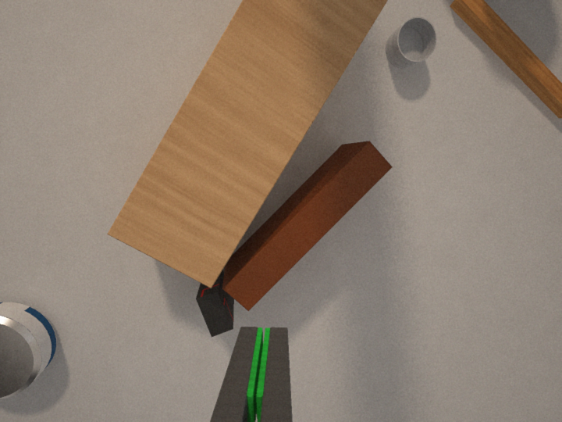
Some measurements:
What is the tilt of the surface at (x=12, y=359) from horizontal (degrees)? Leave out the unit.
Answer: 0
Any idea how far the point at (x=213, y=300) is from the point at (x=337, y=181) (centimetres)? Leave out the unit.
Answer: 14.7
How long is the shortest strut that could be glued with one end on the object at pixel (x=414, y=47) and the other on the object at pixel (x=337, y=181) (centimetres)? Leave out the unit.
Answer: 9.4
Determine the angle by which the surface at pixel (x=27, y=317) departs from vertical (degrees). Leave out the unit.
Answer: 0
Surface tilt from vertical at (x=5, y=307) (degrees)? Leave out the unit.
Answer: 0
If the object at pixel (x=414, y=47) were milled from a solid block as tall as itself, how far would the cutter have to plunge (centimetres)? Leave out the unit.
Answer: 2.1
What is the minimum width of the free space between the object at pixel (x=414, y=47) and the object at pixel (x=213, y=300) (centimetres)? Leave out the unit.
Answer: 27.2
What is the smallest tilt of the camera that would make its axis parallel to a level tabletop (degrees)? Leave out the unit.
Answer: 78
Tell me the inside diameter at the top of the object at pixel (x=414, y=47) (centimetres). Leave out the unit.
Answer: 3.7
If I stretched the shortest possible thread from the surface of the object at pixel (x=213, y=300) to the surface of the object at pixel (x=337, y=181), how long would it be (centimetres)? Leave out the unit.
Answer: 0.6
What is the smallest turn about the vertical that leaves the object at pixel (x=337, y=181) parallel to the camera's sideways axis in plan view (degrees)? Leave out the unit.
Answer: 45
